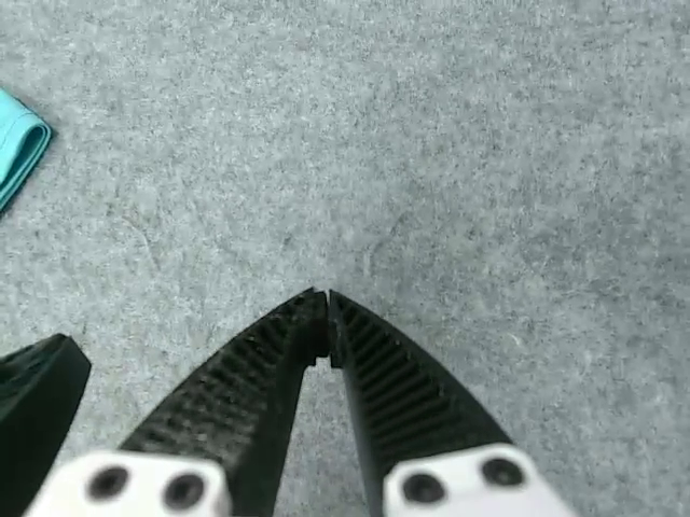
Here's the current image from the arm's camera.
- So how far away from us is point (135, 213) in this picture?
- About 10.9 inches
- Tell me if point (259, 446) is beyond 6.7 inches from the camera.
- No
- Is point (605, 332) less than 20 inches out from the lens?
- Yes
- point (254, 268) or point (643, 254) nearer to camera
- Point (643, 254)
